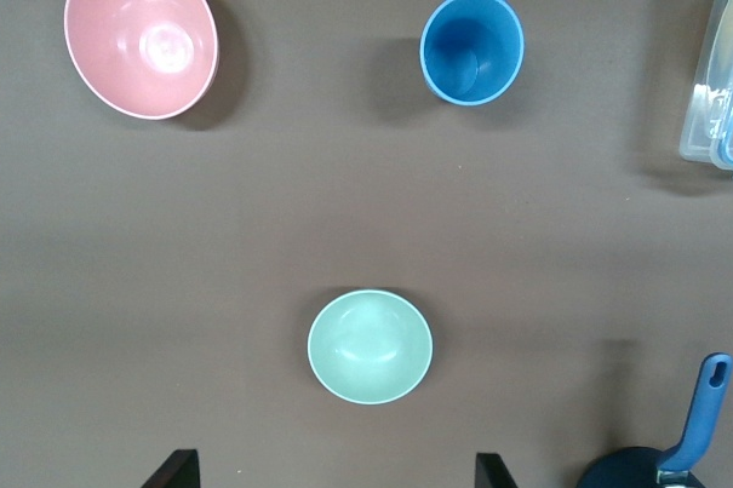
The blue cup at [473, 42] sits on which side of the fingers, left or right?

My answer: right.

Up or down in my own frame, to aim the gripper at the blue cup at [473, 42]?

Go up.

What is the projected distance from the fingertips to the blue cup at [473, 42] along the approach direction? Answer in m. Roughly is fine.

About 0.32 m along the axis.

